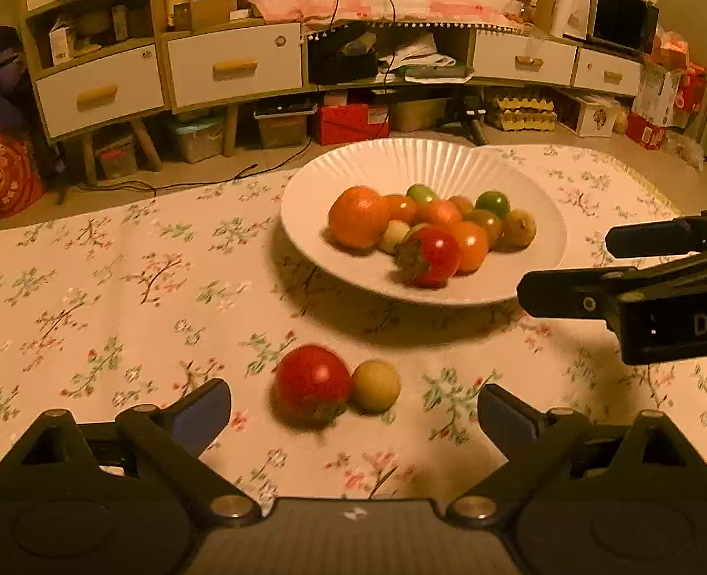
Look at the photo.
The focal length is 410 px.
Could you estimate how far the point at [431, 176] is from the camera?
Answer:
35.6 centimeters
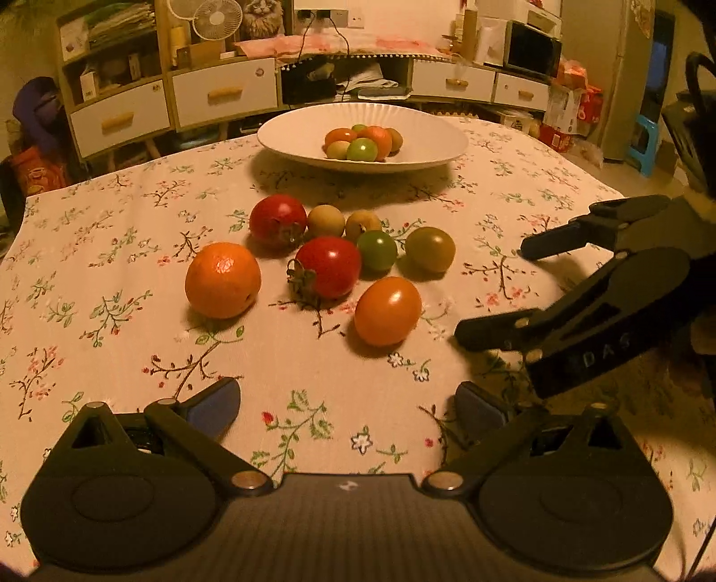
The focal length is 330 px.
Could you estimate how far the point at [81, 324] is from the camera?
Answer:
17.1 centimeters
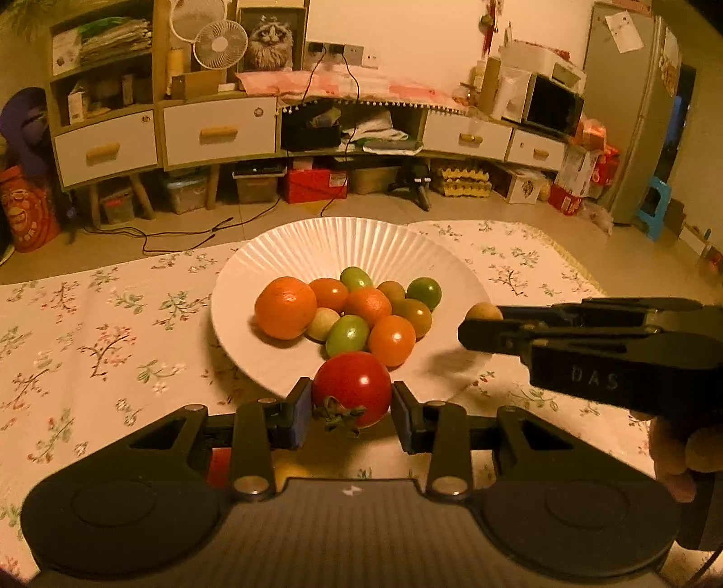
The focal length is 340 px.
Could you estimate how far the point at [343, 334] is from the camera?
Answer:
22.3 centimeters
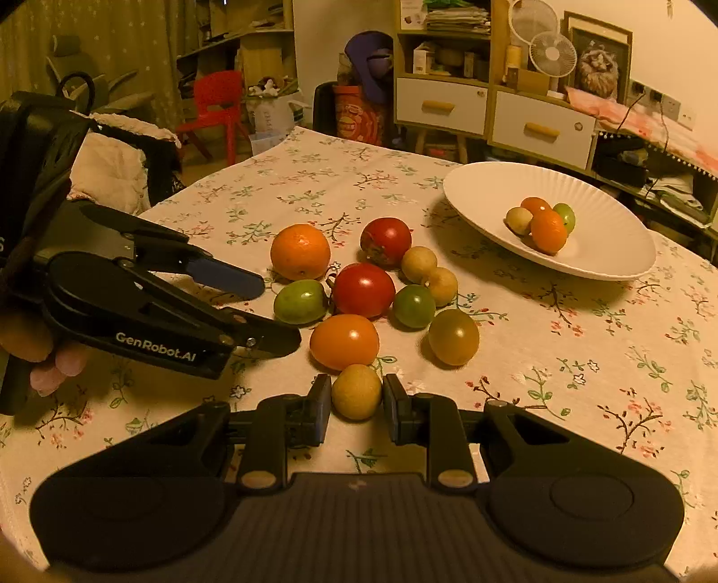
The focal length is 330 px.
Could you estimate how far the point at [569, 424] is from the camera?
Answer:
14.4 centimeters
